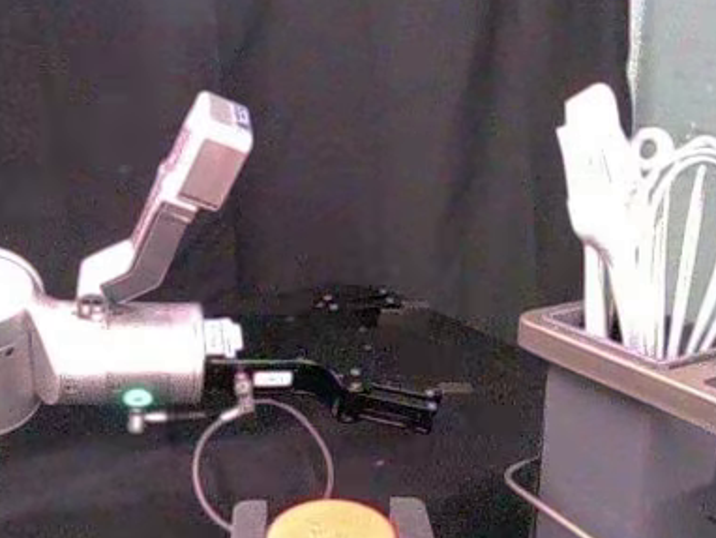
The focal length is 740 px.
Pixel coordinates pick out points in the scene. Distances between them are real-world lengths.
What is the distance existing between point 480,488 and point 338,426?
122 millimetres

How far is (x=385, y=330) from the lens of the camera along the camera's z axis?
465 mm

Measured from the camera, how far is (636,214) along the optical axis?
303 millimetres

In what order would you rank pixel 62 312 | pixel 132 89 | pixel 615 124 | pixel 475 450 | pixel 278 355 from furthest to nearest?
pixel 132 89 → pixel 475 450 → pixel 278 355 → pixel 62 312 → pixel 615 124

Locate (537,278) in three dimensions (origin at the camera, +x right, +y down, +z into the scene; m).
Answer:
(0.226, 0.012, 0.972)

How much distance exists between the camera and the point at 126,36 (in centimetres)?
73.5

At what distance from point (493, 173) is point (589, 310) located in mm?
613

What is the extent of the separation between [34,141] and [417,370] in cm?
50.3

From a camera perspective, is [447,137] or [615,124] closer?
[615,124]

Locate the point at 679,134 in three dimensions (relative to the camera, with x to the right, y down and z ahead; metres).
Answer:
(0.366, -0.155, 0.883)

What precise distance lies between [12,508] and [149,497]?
87mm

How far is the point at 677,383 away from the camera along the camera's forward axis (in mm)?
272

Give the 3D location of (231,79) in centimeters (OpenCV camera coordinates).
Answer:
(-13.9, -20.8, 79.7)

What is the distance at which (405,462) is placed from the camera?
0.524m

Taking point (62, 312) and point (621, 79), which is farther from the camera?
point (621, 79)

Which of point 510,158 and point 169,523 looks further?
point 510,158

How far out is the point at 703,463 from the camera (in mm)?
311

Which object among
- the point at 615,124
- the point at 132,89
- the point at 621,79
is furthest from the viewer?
the point at 621,79

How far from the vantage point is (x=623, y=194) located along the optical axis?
0.307 meters

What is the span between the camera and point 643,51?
2.955ft

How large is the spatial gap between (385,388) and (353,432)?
16.6 centimetres

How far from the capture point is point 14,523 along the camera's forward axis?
43.7cm

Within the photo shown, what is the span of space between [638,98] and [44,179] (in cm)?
69.5
